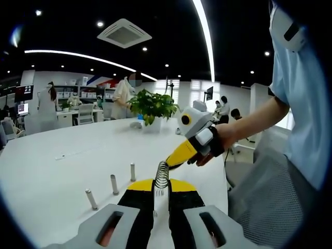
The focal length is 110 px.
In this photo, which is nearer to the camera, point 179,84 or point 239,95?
point 239,95

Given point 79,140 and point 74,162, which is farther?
point 79,140

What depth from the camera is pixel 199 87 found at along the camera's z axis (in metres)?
5.162

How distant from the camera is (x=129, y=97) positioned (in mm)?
1613

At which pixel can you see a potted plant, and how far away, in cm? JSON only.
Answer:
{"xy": [152, 106], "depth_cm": 77.4}

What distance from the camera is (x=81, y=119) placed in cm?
234.1

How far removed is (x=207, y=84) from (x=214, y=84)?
0.366m

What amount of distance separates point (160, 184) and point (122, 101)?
62.86 inches

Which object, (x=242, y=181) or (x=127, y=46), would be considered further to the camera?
(x=127, y=46)

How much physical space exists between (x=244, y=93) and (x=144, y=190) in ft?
18.894

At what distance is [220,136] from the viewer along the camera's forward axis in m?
0.228

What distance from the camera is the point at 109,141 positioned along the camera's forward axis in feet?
1.835

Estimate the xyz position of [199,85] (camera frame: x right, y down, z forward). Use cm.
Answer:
(186.7, -222.5, 514.9)

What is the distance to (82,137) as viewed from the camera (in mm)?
568

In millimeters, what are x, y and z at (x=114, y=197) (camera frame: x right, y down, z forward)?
(-116, 164, 207)

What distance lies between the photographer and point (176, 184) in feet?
0.306

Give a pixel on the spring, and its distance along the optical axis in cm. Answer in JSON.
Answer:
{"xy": [161, 175], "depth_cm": 12.5}

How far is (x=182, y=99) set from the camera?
5463 millimetres

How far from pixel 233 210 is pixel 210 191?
0.308 feet
